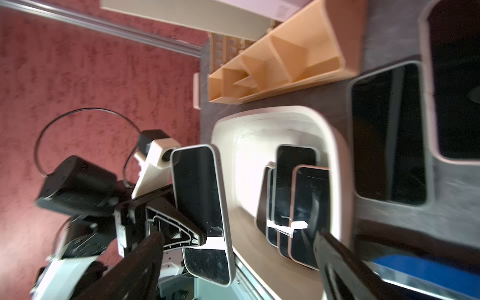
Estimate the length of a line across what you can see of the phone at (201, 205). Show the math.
Real size: about 15.4 cm
Edges: (193, 146), (212, 282)
Size in pixels = sqrt((212 - 193)^2 + (282 - 146)^2) = 137 px
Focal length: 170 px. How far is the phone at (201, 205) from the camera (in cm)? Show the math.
Distance from the camera = focal length * real size / size in pixels = 170 * 15.4 / 137 = 19.1 cm
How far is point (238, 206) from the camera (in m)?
0.499
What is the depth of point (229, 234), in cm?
18.8
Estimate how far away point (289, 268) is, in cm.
30.9
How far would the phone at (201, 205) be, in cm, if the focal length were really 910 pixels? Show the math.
Distance from the camera = focal length * real size / size in pixels = 910 * 15.4 / 137 = 102.3 cm
